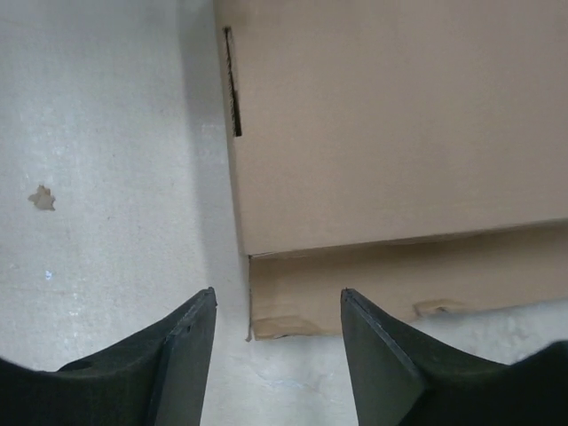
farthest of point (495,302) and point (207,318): point (495,302)
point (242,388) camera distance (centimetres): 25
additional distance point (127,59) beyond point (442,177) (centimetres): 4
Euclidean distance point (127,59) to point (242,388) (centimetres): 23
